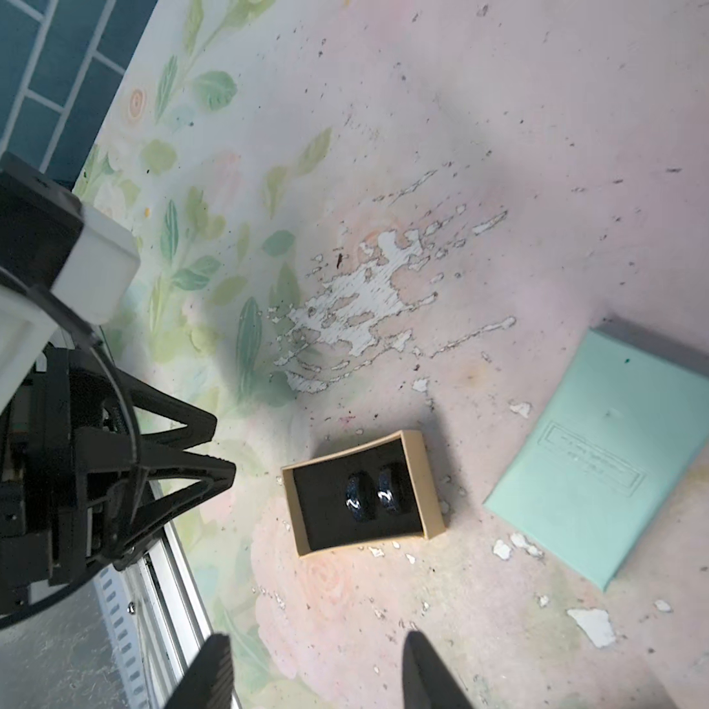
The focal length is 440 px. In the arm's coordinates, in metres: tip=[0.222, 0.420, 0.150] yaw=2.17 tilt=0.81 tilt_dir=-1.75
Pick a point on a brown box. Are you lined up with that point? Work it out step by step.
Brown box: at (402, 448)
Spot straight below the gripper: (480, 536)
Offset right in the picture ≈ -0.027 m
Offset up in the picture ≈ 0.038 m
Picture right, in the arm's axes = (cos(yaw), sin(yaw)) = (cos(2.17), sin(2.17)) = (-0.564, 0.826)
Picture up, in the arm's axes = (-sin(yaw), cos(yaw)) = (-0.826, -0.564)
Move = offset right × picture right + offset up × picture up = -0.027 × (-0.564, 0.826) + 0.038 × (-0.826, -0.564) = (-0.016, -0.044) m
New position = tip + move = (0.222, 0.420) + (-0.016, -0.044) = (0.206, 0.376) m
Length of the move = √((-0.016)² + (-0.044)²) = 0.047 m
Lined up (within 0.02 m)? 0.047 ≥ 0.02, so no
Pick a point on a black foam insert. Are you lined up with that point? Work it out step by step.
Black foam insert: at (320, 480)
Spot straight below the gripper: (480, 536)
Offset right in the picture ≈ -0.078 m
Offset up in the picture ≈ 0.021 m
Picture right, in the arm's axes = (cos(yaw), sin(yaw)) = (cos(2.17), sin(2.17)) = (-0.564, 0.826)
Picture up, in the arm's axes = (-sin(yaw), cos(yaw)) = (-0.826, -0.564)
Move = offset right × picture right + offset up × picture up = -0.078 × (-0.564, 0.826) + 0.021 × (-0.826, -0.564) = (0.027, -0.076) m
New position = tip + move = (0.222, 0.420) + (0.027, -0.076) = (0.249, 0.344) m
Length of the move = √(0.027² + (-0.076)²) = 0.081 m
Lined up (within 0.02 m)? 0.081 ≥ 0.02, so no
